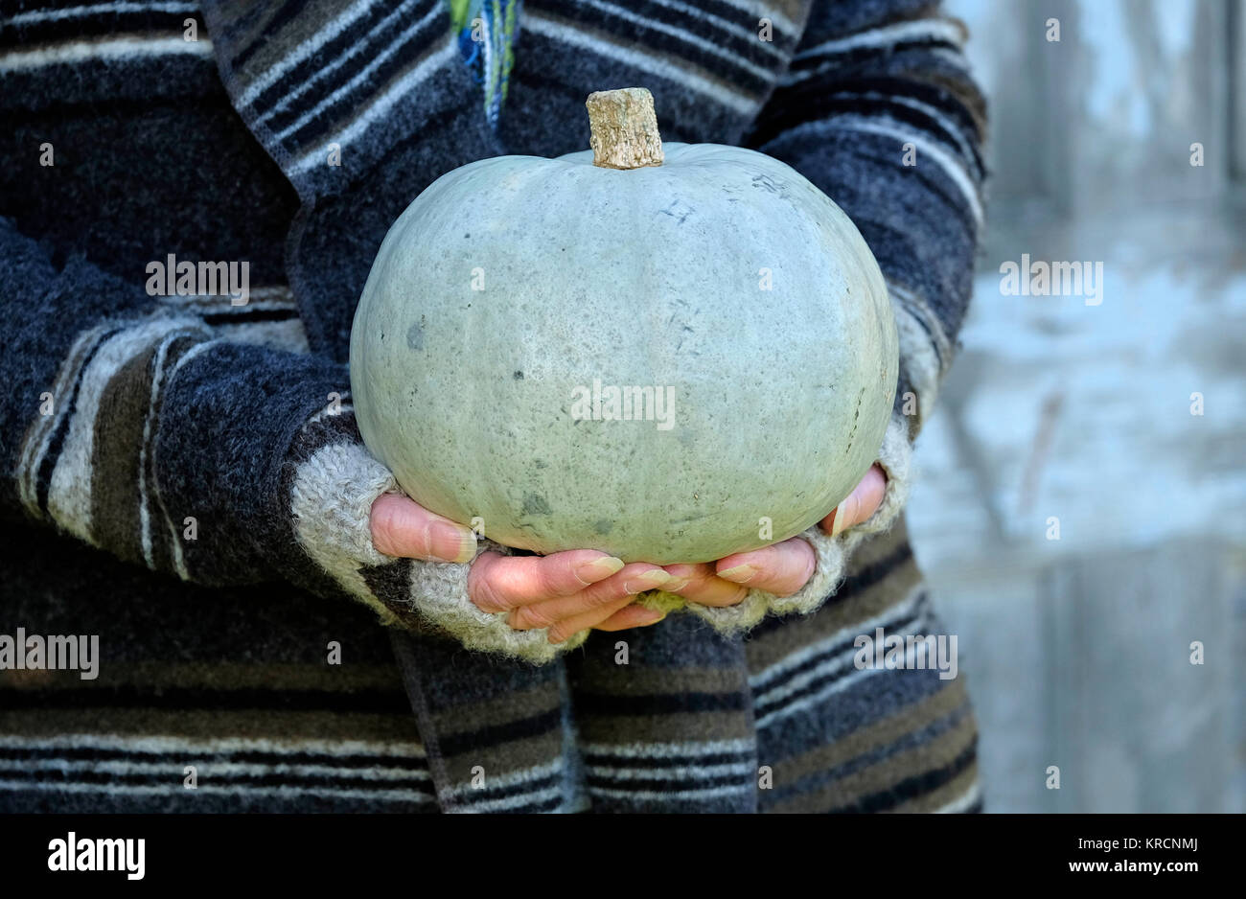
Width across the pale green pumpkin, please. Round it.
I'd say 9 inches.
